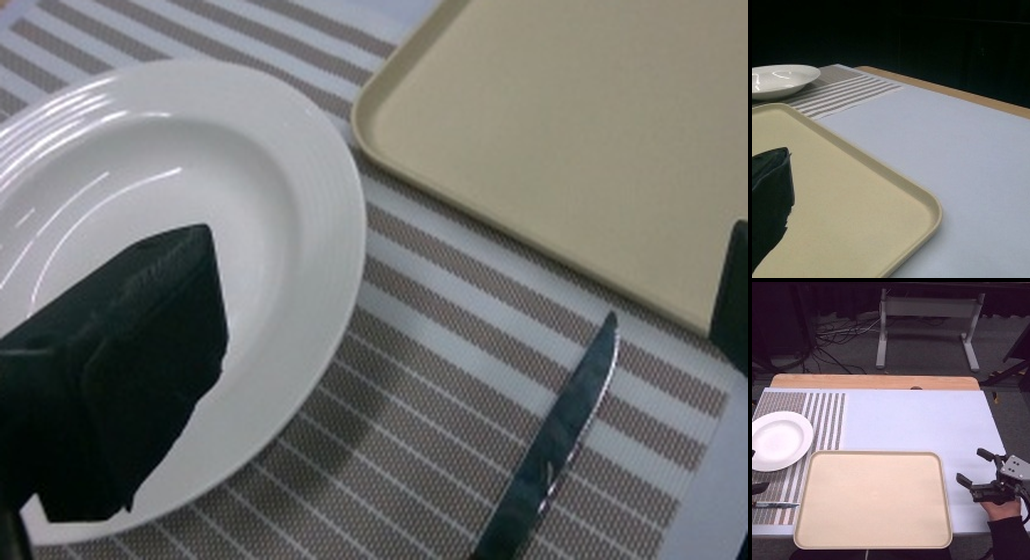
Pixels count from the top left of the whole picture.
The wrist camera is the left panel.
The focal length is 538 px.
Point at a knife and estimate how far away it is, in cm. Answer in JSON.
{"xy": [556, 445], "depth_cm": 19.9}
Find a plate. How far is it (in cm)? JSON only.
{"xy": [104, 198], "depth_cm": 26.2}
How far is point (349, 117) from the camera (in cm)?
28.3
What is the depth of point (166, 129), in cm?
26.0
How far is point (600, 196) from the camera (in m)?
0.247
